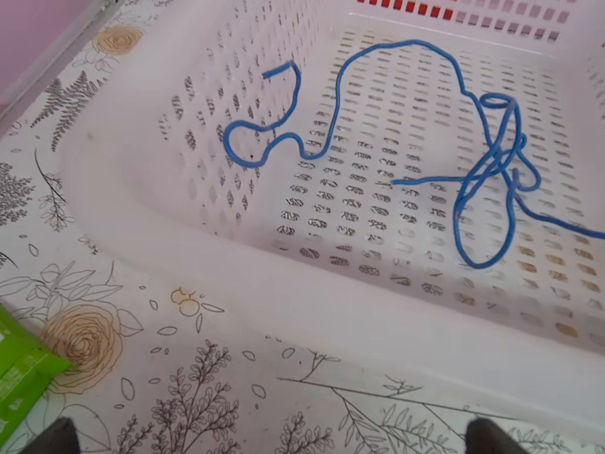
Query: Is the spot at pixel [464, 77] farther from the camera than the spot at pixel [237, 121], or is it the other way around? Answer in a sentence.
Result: The spot at pixel [464, 77] is further.
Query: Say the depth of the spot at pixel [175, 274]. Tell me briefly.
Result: Approximately 85 mm.
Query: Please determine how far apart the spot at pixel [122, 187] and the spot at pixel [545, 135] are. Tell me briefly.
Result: Close to 284 mm.
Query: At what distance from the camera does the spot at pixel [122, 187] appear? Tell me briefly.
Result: 96 mm.
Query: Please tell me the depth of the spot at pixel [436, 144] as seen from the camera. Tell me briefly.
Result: Around 264 mm.
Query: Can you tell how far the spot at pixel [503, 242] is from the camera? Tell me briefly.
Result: Maybe 224 mm.
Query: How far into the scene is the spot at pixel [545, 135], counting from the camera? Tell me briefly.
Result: Looks like 281 mm.
